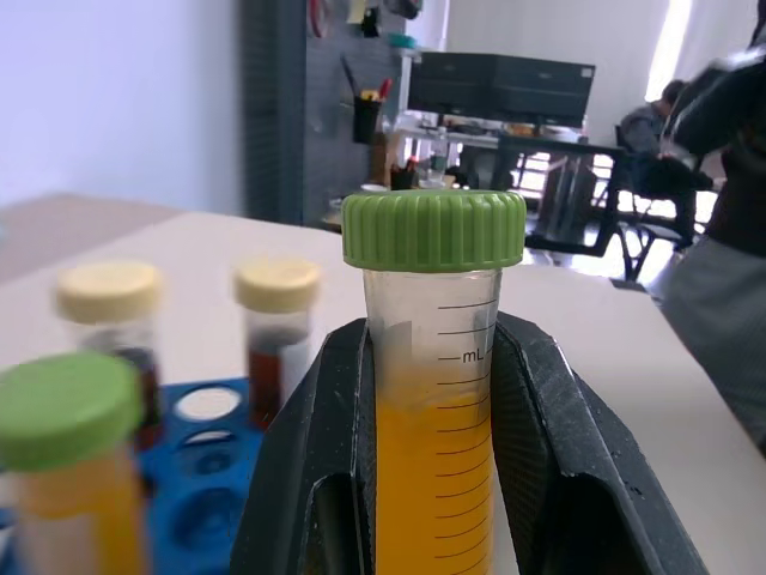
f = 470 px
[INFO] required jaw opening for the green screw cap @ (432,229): 0.5 in
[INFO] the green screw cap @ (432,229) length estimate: 1.2 in
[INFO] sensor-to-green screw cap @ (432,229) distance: 2.9 in
